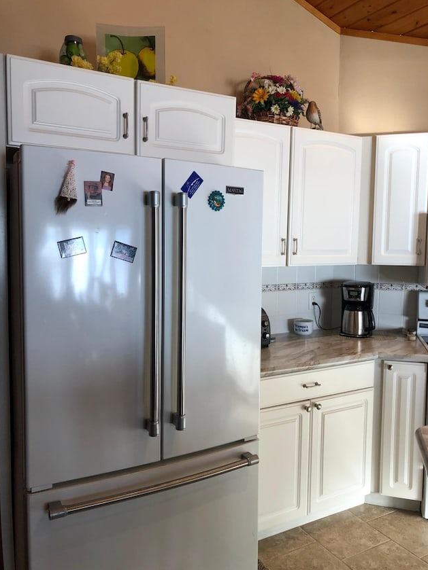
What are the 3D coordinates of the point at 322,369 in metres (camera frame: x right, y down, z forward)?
(0.56, 0.43, 2.41)

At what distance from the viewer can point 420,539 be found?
2.40 metres

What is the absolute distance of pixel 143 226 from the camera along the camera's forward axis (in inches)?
62.5

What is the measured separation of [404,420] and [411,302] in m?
0.87

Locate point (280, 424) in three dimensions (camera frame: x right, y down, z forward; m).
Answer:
(0.32, 0.68, 2.28)

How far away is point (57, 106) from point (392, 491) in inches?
99.8

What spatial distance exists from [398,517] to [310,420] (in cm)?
82

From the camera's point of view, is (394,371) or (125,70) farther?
(394,371)

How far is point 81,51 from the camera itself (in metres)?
1.88

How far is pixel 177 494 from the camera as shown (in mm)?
1717

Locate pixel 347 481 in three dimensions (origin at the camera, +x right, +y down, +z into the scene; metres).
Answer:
(0.72, 1.06, 2.54)

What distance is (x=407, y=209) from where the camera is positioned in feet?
9.08

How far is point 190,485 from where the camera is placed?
5.72ft

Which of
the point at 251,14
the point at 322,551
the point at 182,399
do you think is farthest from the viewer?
the point at 251,14

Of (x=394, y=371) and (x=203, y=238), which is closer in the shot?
(x=203, y=238)

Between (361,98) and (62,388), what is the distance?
8.82 feet

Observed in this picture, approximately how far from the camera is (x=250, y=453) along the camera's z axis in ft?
6.14

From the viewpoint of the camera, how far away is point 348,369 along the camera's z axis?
2488 mm

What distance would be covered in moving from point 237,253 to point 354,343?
1299 millimetres

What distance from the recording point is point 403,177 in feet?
9.00

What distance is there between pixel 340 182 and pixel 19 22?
70.0 inches

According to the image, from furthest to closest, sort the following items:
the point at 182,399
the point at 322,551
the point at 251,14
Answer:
the point at 251,14
the point at 322,551
the point at 182,399

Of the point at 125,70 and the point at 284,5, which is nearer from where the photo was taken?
the point at 125,70
